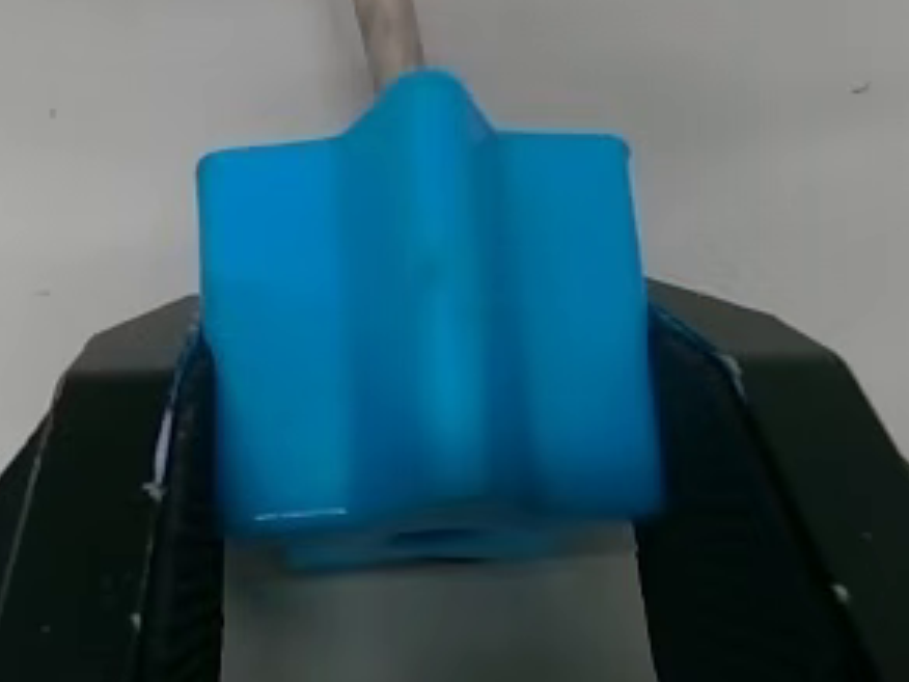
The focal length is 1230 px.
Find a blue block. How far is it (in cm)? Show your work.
Pixel: (418, 275)
Endpoints: (405, 77), (444, 555)
Span in pixels = √((444 − 405)² + (555 − 77)²) = 480 px
True span ≈ 3.3 cm
Distance = focal length × true span / span in pixels = 1230 × 3.3 / 480 = 8.5 cm
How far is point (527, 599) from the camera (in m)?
0.095
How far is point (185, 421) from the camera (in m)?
0.074
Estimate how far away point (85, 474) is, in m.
0.068
